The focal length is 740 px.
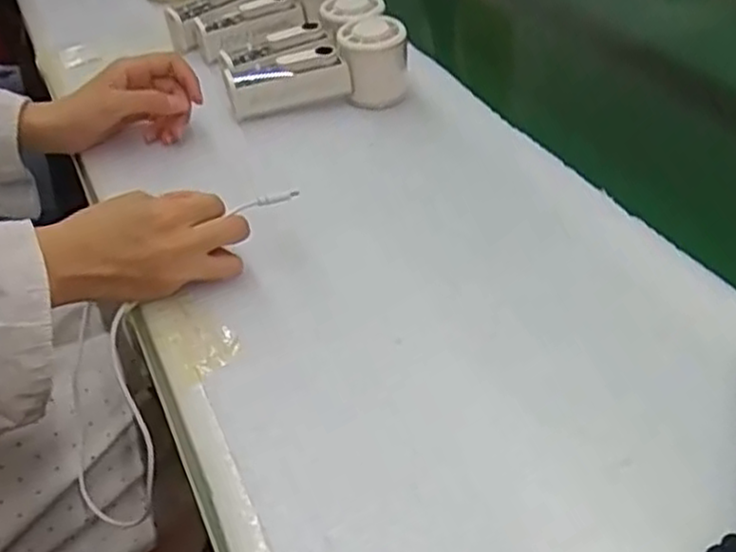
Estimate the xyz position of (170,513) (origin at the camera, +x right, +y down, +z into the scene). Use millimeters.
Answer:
(-169, 203, 630)

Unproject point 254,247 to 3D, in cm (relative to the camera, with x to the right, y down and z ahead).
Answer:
(-7.5, -1.9, 49.0)

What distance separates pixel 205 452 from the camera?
37.0cm

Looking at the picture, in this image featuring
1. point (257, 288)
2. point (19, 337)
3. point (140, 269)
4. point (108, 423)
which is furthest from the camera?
point (108, 423)

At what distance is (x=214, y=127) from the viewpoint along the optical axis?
0.610 m

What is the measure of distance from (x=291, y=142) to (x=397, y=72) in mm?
109

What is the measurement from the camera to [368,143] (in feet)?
2.119

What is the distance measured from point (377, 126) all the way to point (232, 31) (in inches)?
6.97

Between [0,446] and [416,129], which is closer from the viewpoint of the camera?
[0,446]

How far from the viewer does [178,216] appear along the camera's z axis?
430 mm

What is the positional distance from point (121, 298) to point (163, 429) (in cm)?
16.6

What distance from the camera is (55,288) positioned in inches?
16.99

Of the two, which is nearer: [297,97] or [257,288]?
[257,288]

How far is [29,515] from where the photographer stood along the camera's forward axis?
21.13 inches

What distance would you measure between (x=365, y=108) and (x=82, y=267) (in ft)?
1.003

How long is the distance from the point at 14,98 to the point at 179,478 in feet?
1.055

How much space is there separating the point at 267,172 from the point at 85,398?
0.768 ft

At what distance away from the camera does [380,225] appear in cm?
61.6

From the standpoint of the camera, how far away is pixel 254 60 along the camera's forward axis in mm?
641

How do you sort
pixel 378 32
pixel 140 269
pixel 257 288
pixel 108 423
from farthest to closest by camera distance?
pixel 378 32
pixel 108 423
pixel 257 288
pixel 140 269

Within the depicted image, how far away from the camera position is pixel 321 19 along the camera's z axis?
0.664m

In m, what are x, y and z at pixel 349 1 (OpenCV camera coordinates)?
(-0.016, -0.247, 0.675)

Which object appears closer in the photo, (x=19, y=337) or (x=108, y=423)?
(x=19, y=337)
